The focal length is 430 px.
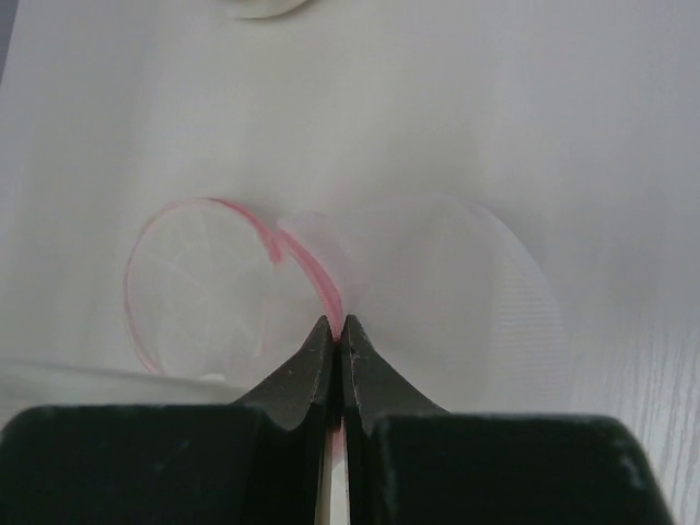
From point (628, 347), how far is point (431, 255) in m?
0.12

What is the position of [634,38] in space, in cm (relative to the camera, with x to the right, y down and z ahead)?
(16.7, -13.3, 24.9)

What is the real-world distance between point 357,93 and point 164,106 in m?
0.20

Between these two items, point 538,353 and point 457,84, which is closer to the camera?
point 538,353

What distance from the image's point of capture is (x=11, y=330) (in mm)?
462

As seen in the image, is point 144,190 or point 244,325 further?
point 144,190

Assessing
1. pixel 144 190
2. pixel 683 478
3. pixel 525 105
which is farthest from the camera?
pixel 144 190

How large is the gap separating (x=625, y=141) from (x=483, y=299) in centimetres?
12.1

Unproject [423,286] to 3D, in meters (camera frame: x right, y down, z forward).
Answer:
(0.047, 0.013, 0.275)

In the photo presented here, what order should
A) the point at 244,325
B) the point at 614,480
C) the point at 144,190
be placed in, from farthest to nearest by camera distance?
the point at 144,190 → the point at 244,325 → the point at 614,480

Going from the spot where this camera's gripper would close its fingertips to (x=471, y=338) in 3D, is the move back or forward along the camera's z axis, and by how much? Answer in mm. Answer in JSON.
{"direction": "forward", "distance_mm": 112}

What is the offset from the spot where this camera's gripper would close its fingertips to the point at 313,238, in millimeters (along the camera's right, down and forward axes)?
(-23, -40, 164)

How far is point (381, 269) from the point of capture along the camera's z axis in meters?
0.29

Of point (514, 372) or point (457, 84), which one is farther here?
point (457, 84)

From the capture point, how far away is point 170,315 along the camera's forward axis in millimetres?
364

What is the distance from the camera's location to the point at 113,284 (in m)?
0.40

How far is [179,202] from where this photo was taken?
0.38 m

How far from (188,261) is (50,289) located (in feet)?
0.64

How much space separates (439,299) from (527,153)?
0.11 m

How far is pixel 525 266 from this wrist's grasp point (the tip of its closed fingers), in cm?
15.5

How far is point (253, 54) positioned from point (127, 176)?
0.17 m

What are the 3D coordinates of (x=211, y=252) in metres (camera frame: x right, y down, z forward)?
(-0.114, -0.012, 0.354)

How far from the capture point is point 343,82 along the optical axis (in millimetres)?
326

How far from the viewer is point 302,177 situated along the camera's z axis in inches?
13.03

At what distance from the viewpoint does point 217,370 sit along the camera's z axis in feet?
1.10

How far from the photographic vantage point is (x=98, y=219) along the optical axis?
0.42 m

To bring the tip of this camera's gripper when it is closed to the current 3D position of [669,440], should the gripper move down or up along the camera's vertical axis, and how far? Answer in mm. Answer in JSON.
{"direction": "down", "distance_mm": 70}
